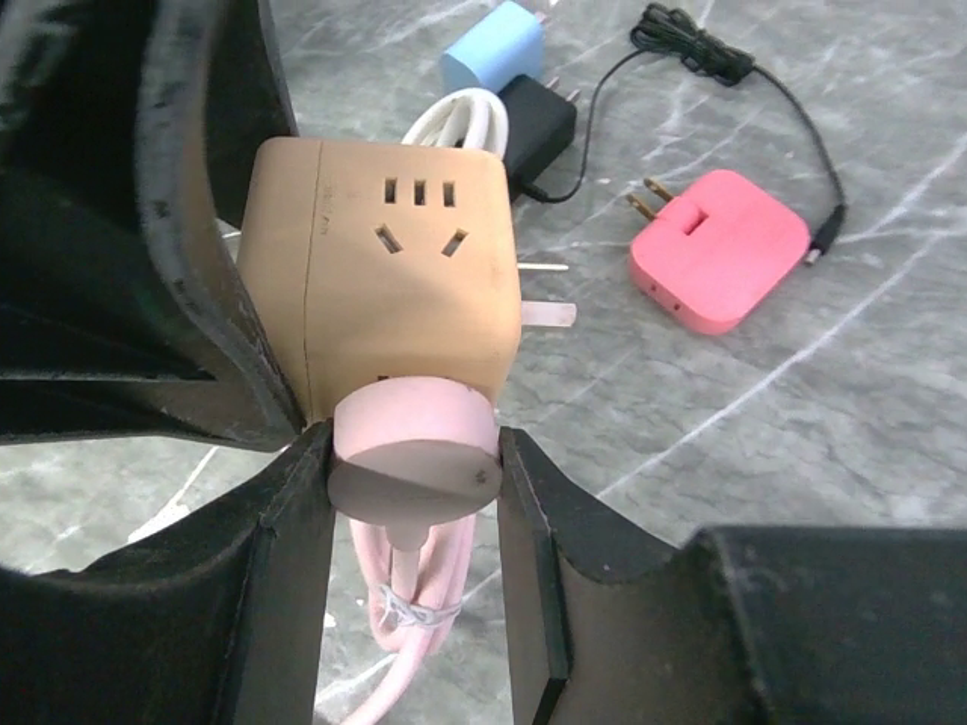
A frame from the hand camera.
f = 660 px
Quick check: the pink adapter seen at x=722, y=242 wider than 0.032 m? Yep
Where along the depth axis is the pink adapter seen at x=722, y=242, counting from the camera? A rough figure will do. 11 in
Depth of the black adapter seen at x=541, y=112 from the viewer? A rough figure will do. 12 in
